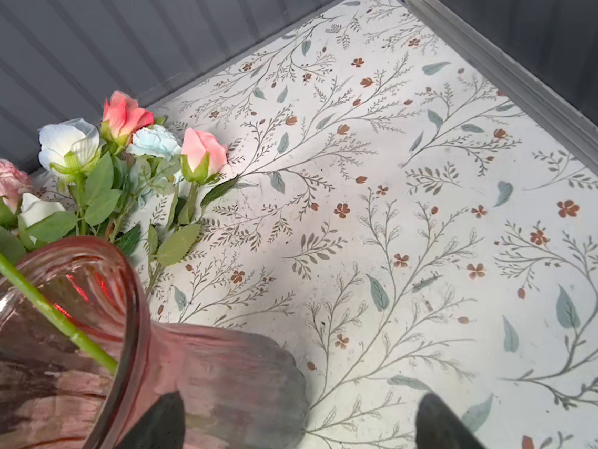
the pink vase is the destination; in depth from the camera, the pink rose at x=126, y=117 goes closer
To line the pink vase up with the gripper, the robot's other arm would have to move it in this image to the right.
The way the pink rose must go, vertically in the frame, to land at the pink vase is down.
The gripper backs away from the pink rose by moving to the right.
